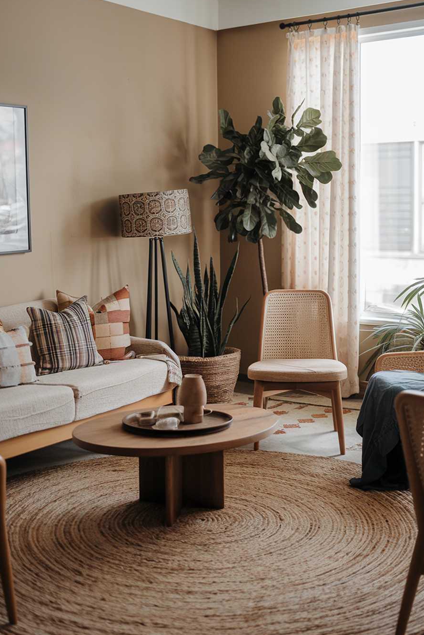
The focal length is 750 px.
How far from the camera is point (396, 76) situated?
5.25 metres

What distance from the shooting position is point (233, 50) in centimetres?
589

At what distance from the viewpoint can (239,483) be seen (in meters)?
3.66

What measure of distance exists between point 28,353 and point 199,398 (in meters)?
1.18

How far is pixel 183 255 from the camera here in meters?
5.75

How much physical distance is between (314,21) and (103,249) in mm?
2224

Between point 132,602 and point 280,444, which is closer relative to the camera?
point 132,602

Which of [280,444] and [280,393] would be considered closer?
[280,444]

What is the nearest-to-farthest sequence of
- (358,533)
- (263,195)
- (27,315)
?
(358,533), (27,315), (263,195)

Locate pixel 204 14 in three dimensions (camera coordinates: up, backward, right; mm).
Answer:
(2329, -5777, -57)

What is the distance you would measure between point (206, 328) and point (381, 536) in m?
2.36

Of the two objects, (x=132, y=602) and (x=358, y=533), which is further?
(x=358, y=533)

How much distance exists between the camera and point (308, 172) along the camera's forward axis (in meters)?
5.10

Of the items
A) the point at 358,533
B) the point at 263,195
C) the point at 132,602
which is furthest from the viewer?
the point at 263,195

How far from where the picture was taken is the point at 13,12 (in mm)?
4303

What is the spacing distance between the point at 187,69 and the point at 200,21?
1.33 ft

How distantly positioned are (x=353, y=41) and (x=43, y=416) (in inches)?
133

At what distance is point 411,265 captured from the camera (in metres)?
5.30

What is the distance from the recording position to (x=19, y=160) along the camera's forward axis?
4379mm

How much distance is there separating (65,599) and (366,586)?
1023 mm

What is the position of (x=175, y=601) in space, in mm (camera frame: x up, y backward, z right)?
(-943, -2488, -121)

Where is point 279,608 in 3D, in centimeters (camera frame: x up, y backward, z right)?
(-95, -244, 22)

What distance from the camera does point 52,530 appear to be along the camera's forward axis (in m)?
3.10
